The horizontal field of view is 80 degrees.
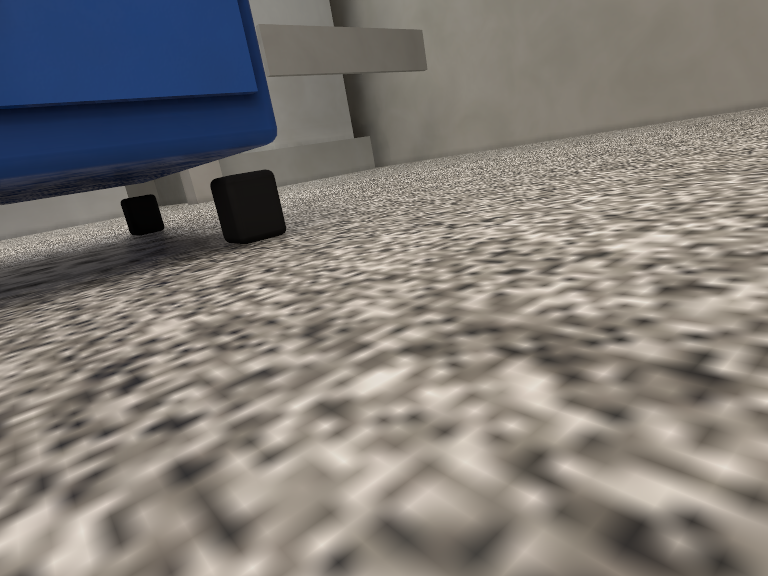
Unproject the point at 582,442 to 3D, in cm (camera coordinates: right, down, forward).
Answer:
(5.1, 4.0, 11.8)

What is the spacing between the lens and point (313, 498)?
0.378 ft

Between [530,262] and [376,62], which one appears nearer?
[530,262]

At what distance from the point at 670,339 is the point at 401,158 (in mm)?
4110

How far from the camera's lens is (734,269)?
21.7cm

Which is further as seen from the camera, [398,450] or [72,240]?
[72,240]

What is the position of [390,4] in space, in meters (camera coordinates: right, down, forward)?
(0.052, -2.255, 3.668)

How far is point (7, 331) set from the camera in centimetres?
35.6

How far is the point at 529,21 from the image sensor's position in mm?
2863

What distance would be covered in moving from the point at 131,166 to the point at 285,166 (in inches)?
124.54

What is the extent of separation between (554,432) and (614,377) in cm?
3.6

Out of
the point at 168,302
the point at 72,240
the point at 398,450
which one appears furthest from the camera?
the point at 72,240

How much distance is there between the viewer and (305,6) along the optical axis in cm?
366.1

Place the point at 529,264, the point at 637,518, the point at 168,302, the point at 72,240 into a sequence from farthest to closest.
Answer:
1. the point at 72,240
2. the point at 168,302
3. the point at 529,264
4. the point at 637,518

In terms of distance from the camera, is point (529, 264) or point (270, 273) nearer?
point (529, 264)

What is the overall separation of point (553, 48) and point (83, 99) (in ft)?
9.784

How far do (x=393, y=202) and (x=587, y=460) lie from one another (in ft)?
2.394

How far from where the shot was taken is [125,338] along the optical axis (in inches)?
11.08

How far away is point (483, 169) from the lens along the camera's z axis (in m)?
1.280

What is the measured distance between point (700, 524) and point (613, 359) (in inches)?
2.83

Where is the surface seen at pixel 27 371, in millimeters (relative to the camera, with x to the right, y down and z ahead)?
(-195, 46, 252)

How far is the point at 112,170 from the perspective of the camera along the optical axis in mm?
573

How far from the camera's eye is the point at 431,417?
14.1cm
